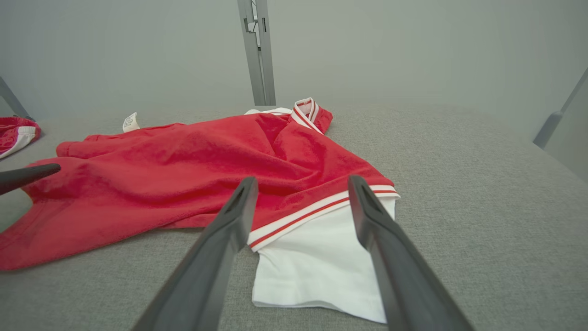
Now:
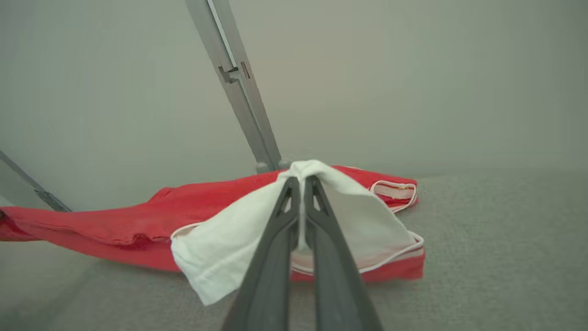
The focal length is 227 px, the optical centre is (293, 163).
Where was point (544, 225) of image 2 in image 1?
[455, 111]
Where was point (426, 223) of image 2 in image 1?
[392, 107]
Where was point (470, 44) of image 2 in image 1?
[429, 25]
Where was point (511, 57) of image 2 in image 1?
[454, 39]
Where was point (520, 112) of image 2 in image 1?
[457, 81]
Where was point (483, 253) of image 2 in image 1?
[421, 116]
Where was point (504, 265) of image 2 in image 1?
[431, 119]
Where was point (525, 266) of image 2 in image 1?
[442, 120]
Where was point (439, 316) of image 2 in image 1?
[396, 129]
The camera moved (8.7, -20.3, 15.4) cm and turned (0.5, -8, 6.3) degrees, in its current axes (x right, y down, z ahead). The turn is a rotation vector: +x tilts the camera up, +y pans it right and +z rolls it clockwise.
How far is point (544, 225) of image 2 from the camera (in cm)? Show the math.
In image 1: (455, 111)
Lens distortion: too large to triangulate
Depth by eye ≈ 23.2 cm
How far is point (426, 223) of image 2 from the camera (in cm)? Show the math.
In image 1: (392, 107)
Lens distortion: small
Corrected for the turn = (392, 107) rotated by (-0.5, 8, -6.3) degrees = (425, 92)
Shift in y = 92 − 223 = -131 px
Pixels from centre = 92 − 163 = -71 px
Depth = (focal length × move down − pixels from centre × move ahead) / shift = (227 × (-20.3) − (-71) × 15.4) / (-131) = (-4608.1 − (-1093.4)) / (-131) = -3514.7 / (-131) = 26.8 cm
